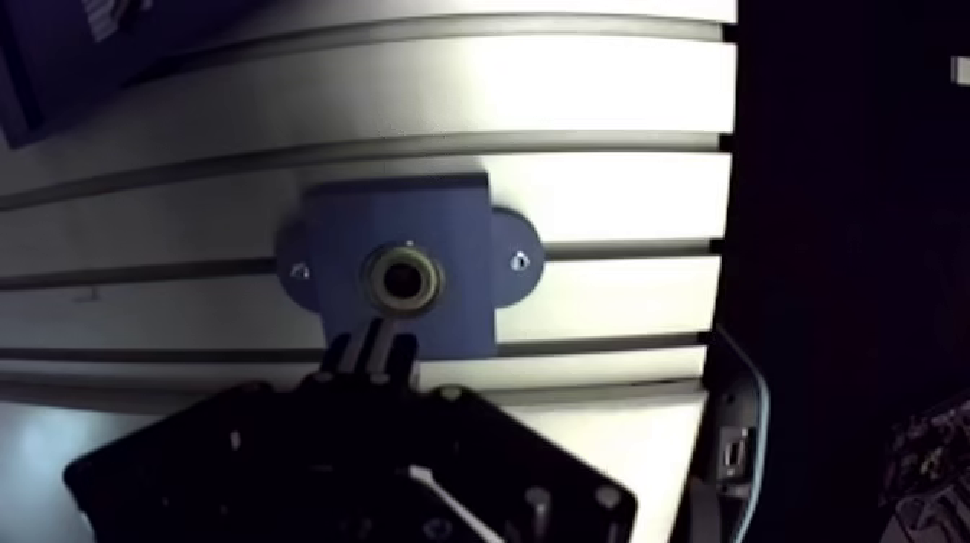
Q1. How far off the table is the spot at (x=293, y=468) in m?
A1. 0.153 meters

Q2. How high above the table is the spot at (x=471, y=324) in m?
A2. 0.023 meters

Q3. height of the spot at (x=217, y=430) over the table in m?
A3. 0.136 meters

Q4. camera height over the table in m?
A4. 0.228 meters

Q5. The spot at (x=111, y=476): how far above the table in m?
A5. 0.159 meters

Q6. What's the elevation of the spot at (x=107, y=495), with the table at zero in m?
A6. 0.162 meters

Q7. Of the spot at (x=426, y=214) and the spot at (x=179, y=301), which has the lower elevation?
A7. the spot at (x=179, y=301)

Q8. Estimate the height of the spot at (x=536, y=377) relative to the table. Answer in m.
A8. 0.000 meters

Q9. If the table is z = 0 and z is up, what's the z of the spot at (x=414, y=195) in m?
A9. 0.023 meters

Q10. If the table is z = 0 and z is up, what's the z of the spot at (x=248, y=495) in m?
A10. 0.162 meters

